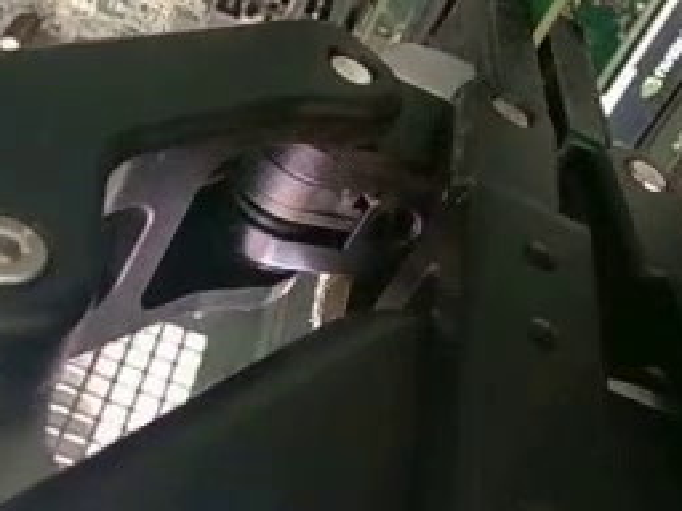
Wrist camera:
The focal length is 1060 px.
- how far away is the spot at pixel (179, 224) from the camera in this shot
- 11.0 cm
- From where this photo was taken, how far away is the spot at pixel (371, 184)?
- 11.8 cm
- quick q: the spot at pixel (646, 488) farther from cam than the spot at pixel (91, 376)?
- No
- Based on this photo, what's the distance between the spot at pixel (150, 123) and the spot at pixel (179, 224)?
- 1.7 cm
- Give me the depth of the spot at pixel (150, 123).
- 9.5 cm
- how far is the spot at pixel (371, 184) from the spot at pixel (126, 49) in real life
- 3.1 cm
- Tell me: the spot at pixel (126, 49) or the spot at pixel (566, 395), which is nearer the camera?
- The spot at pixel (566, 395)
